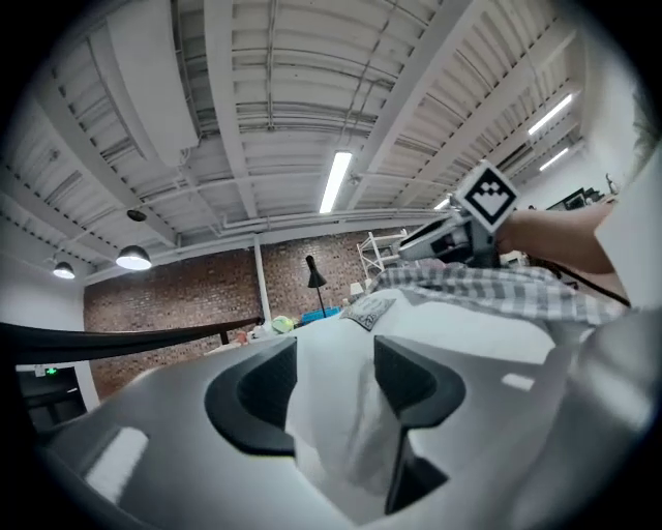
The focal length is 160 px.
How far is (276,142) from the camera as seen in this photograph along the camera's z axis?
168.6 cm

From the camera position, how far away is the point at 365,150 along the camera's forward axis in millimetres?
2082

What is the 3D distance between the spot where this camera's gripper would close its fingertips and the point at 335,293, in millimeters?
3037

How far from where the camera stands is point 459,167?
2.880 metres

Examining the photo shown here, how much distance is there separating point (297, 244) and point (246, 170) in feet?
5.602

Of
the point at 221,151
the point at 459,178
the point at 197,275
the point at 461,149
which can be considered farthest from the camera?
the point at 459,178

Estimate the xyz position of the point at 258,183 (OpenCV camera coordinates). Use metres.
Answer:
(-1.262, -1.260, 2.249)

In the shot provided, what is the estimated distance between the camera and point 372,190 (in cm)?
324.3

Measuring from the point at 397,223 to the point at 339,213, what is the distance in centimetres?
187.7

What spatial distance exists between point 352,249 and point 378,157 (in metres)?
1.966

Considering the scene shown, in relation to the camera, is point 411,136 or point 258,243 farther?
point 258,243

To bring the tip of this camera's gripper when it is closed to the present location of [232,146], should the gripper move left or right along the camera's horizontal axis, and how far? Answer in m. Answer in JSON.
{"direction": "left", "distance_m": 1.133}

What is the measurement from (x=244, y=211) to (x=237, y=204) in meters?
0.253

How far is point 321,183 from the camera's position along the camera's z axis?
2.699 meters

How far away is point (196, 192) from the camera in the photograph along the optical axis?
1.609m

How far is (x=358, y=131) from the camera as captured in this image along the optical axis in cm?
183.7

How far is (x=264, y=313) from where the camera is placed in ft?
8.333

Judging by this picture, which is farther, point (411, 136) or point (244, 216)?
point (244, 216)

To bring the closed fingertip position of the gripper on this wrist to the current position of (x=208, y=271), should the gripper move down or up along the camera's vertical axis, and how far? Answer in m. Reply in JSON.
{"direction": "down", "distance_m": 0.154}

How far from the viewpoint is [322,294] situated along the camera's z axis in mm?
3019

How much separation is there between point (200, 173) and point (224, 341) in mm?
2184

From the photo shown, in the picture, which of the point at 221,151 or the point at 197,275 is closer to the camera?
the point at 221,151

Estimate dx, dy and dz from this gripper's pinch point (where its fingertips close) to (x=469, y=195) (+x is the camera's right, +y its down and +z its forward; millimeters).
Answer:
(154, -134, 38)

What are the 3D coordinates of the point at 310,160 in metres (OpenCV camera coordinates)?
(-0.381, -1.532, 2.145)

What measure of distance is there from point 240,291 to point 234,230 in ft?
3.762

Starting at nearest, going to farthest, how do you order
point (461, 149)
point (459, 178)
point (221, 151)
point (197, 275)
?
point (221, 151) → point (461, 149) → point (197, 275) → point (459, 178)

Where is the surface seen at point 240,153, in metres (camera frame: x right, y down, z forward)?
(-1.168, -1.319, 1.527)
